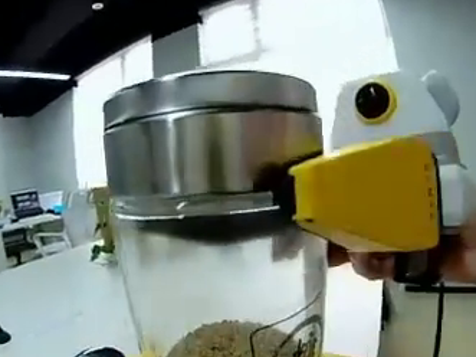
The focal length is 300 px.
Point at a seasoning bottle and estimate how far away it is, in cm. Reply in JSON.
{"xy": [227, 314], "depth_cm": 6.5}
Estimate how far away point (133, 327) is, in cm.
50.2
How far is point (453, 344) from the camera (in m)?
1.268
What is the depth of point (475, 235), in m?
0.142
